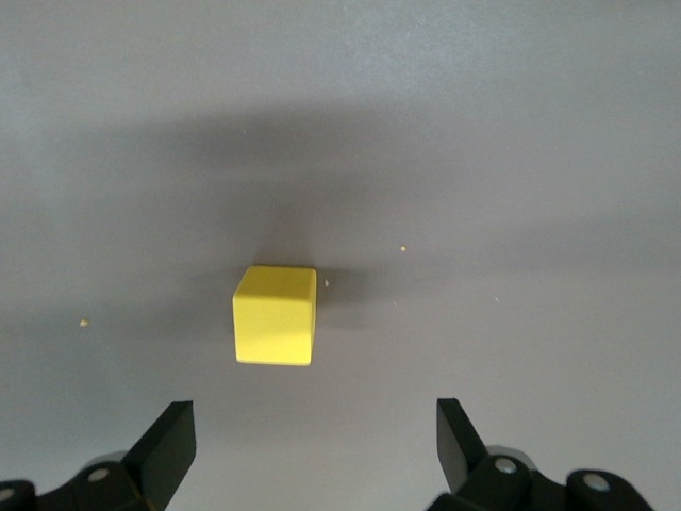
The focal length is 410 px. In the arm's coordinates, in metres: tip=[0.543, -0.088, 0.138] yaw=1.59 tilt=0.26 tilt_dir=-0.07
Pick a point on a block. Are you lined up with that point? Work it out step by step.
Block: pixel (275, 297)
Going straight down, the gripper lands at: (330, 268)
Offset right in the image ≈ -0.032 m
Offset up in the image ≈ -0.001 m
Image right, in the arm's axes = (cos(yaw), sin(yaw)) = (cos(1.59), sin(1.59)) = (-0.019, 1.000)
Image up, in the arm's axes = (-sin(yaw), cos(yaw)) = (-1.000, -0.019)
Move = offset right · image right + offset up · image up = -0.032 · (-0.019, 1.000) + (-0.001) · (-1.000, -0.019) = (0.002, -0.032) m
Goal = tip + move = (0.543, -0.088) + (0.002, -0.032) = (0.545, -0.120) m
Length of the move = √(0.002² + (-0.032)²) = 0.032 m
Lined up (within 0.02 m)? 0.032 ≥ 0.02, so no
